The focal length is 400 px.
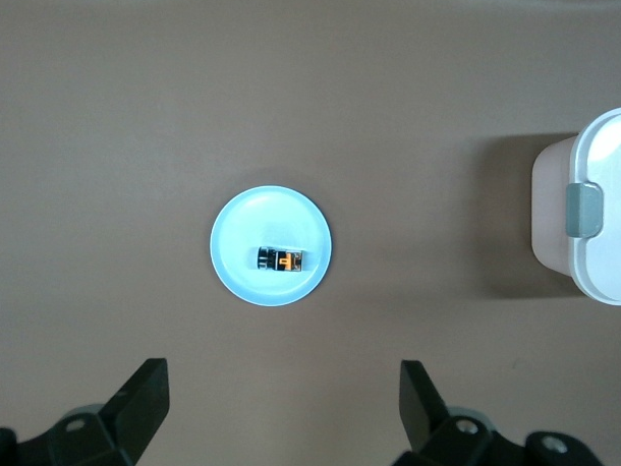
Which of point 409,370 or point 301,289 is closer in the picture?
point 409,370

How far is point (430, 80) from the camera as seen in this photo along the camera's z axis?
603mm

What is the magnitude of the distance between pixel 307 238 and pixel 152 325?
28.7 cm

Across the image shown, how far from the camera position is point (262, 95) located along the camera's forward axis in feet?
1.980

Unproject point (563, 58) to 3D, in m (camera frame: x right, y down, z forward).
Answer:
(0.388, -0.268, 0.601)

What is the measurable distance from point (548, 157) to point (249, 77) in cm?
45.2

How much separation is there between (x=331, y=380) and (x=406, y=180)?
342 millimetres

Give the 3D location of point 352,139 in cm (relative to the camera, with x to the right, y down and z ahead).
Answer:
(6.5, -14.4, 61.0)

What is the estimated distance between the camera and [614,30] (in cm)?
59.8

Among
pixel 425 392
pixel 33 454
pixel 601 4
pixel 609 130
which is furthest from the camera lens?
pixel 601 4

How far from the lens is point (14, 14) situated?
1.941 ft

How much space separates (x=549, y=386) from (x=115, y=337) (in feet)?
2.335

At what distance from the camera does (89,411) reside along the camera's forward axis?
109 millimetres

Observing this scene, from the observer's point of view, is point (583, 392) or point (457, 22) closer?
point (457, 22)

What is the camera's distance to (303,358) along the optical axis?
0.637 metres

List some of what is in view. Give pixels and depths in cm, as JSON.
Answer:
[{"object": "switch", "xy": [282, 259], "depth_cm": 58.8}]

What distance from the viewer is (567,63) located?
602 millimetres

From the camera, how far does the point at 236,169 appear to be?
2.011 ft
